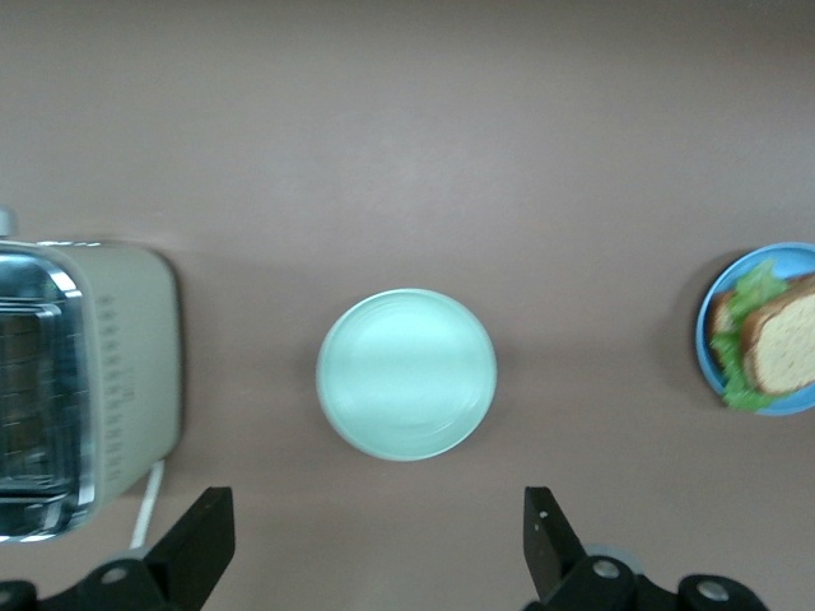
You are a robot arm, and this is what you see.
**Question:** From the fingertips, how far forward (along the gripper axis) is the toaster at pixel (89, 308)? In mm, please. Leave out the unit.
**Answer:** 242

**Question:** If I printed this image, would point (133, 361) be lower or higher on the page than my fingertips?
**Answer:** higher

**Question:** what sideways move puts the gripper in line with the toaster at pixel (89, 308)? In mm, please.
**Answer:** 254 to the left

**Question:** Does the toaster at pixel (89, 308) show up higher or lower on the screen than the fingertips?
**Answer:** higher

